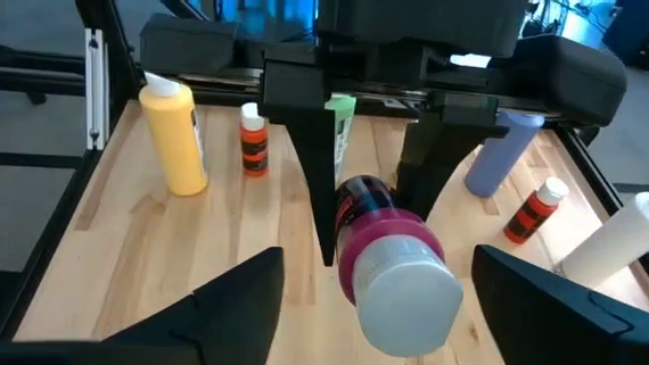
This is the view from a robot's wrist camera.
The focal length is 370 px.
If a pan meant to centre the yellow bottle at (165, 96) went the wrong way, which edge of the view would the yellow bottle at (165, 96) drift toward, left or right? Left
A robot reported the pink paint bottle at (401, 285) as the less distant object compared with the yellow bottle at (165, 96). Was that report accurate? Yes
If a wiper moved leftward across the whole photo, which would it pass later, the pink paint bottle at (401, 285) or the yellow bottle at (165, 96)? The yellow bottle
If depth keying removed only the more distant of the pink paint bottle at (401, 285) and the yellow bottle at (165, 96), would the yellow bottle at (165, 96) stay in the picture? No
